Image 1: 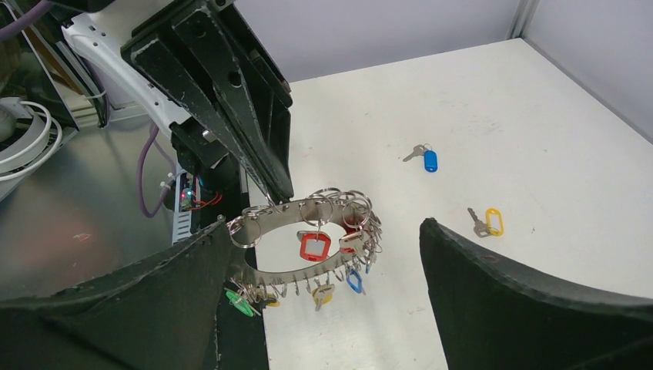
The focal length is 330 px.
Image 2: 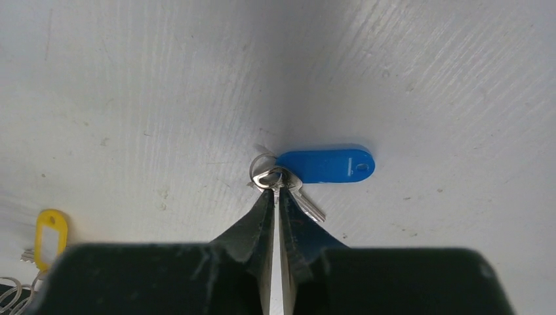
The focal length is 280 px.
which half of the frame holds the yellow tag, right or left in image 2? left
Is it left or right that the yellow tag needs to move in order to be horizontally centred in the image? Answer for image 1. left
